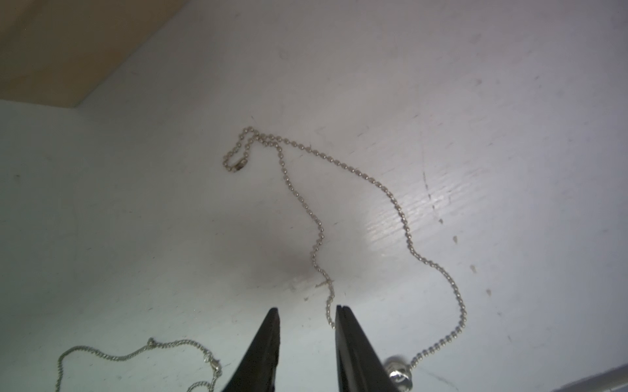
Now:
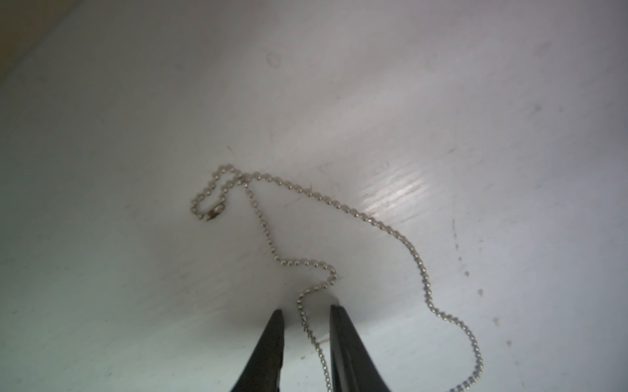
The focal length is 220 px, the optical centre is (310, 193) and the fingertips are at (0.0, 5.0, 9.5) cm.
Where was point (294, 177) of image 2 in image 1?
[298, 138]
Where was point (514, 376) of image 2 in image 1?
[498, 328]
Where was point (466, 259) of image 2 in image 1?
[439, 208]
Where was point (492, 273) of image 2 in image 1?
[463, 220]
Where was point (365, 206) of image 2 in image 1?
[352, 161]
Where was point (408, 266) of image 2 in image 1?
[390, 213]
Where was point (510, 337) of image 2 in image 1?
[488, 285]
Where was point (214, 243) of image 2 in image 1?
[239, 190]
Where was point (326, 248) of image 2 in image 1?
[323, 197]
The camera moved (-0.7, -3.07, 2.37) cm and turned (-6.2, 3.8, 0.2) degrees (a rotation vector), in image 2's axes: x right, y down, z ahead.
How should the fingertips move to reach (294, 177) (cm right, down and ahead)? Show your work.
In image 1: (298, 138)
Lens distortion: small
Corrected for the turn = (298, 138) rotated by (6.2, -3.8, -0.2) degrees = (282, 112)
Shift in y = 112 − 177 = -65 px
Pixels from centre = 112 − 193 = -81 px
Depth = (focal length × move down − pixels from centre × move ahead) / shift = (220 × (-3.07) − (-81) × 2.37) / (-65) = (-675.4 − (-191.97)) / (-65) = -483.43 / (-65) = 7.4 cm
Right of the camera = (x − centre x) × depth / focal length = (294 − 310) × 7.4 / 220 = -0.5 cm
Down from the camera = (y − centre y) × depth / focal length = (177 − 193) × 7.4 / 220 = -0.5 cm
From the fingertips = (right, down, depth) − fingertips = (-0.5, -0.5, 7.4) − (0.0, 5.0, 9.5) = (-0.5, -5.5, -2.1) cm
If I closed now, would that point be between the fingertips? no
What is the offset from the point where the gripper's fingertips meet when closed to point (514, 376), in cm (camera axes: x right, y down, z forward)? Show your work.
In image 1: (498, 328)
Lens distortion: small
Corrected for the turn = (498, 328) rotated by (6.2, -3.8, -0.2) degrees = (465, 291)
Shift in y = 291 − 376 = -85 px
Pixels from centre = 291 − 193 = 98 px
Depth = (focal length × move down − pixels from centre × move ahead) / shift = (220 × (-3.07) − 98 × 2.37) / (-85) = (-675.4 − 232.26) / (-85) = -907.66 / (-85) = 10.7 cm
Right of the camera ≈ 10.0 cm
Down from the camera ≈ 8.3 cm
From the fingertips = (right, down, depth) − fingertips = (10.0, 8.3, 10.7) − (0.0, 5.0, 9.5) = (10.0, 3.3, 1.2) cm
If I closed now, would that point be between the fingertips? no
